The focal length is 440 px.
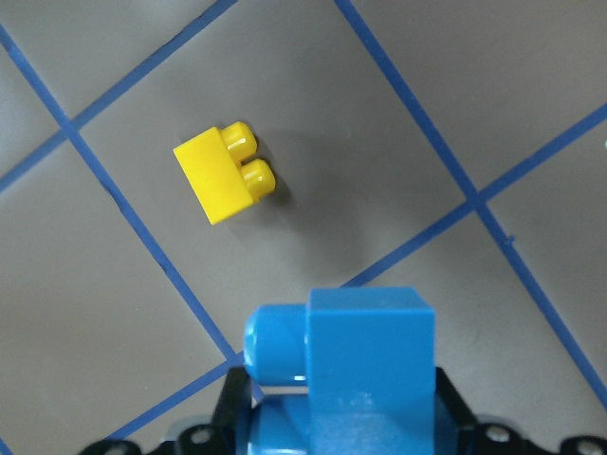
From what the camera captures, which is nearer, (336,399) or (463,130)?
(336,399)

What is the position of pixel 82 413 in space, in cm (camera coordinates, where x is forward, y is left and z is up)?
(41.0, 21.1, -17.5)

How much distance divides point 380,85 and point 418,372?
0.275 m

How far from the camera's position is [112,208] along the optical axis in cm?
38.5

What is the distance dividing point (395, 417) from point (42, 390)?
0.401 meters

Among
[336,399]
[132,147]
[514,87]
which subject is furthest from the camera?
[132,147]

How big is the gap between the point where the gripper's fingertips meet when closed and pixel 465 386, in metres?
0.265

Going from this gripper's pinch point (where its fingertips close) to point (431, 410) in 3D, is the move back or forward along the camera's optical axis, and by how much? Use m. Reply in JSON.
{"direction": "back", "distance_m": 0.028}

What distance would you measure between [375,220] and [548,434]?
0.793 feet

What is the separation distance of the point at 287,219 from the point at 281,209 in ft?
0.035

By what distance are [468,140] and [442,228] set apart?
7.4 cm

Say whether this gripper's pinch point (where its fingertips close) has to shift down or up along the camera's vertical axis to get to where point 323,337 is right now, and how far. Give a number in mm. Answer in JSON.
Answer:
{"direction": "up", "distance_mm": 25}

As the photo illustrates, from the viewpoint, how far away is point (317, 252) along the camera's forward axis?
377 mm

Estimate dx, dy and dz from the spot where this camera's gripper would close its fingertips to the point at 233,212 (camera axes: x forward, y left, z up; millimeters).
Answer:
(190, 71, 70)

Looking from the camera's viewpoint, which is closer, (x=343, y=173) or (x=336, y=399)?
(x=336, y=399)

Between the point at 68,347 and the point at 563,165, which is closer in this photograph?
the point at 563,165

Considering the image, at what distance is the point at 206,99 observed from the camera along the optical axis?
1.206 feet

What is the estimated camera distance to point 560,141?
0.347 metres

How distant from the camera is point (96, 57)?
1.210 feet

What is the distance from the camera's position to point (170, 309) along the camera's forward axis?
1.293ft

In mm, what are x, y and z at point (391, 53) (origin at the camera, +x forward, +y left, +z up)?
(352, -67, 139)

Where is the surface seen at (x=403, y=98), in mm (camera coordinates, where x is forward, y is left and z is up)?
(356, -78, 104)

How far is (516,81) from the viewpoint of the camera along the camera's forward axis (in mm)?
348

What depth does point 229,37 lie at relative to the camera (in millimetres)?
359

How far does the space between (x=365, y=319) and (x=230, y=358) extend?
0.952ft

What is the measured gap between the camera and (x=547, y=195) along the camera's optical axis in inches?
14.04

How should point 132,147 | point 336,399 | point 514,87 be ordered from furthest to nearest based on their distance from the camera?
point 132,147
point 514,87
point 336,399
